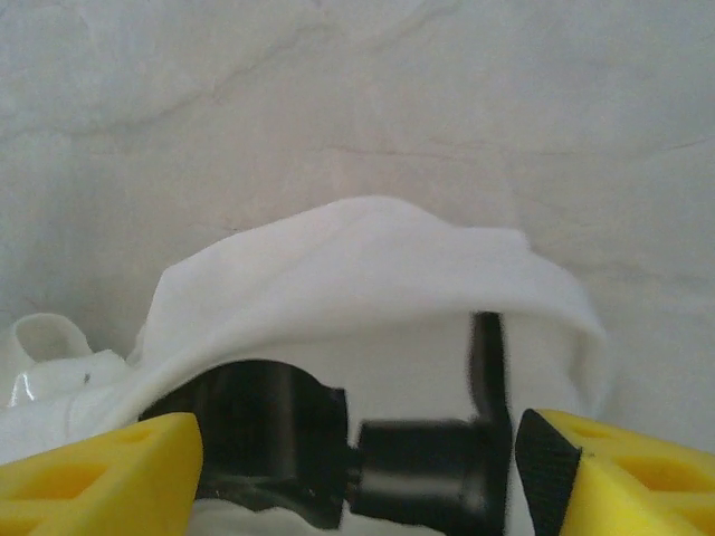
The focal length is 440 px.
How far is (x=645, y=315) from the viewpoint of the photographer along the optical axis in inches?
5.58

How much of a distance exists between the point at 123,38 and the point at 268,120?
12.3 cm

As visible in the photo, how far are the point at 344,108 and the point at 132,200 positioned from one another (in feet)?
0.426

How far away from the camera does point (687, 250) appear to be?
139mm

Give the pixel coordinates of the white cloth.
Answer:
(369, 269)

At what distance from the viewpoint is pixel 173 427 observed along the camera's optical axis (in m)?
0.083

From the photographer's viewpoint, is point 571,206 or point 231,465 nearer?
point 231,465

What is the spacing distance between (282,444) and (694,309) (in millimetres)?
133

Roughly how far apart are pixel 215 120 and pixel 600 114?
0.172m

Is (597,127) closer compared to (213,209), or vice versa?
(597,127)

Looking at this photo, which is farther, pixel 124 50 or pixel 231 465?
pixel 124 50

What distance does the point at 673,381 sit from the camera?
137 millimetres

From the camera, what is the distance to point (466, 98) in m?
0.172

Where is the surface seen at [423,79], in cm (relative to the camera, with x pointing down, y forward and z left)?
(-7.8, 17.9, -2.9)

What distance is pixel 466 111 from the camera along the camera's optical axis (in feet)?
0.562

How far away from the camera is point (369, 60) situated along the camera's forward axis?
0.624 feet

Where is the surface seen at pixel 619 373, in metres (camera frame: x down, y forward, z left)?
(0.034, 0.143, -0.088)

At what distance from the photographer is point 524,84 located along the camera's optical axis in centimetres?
16.4
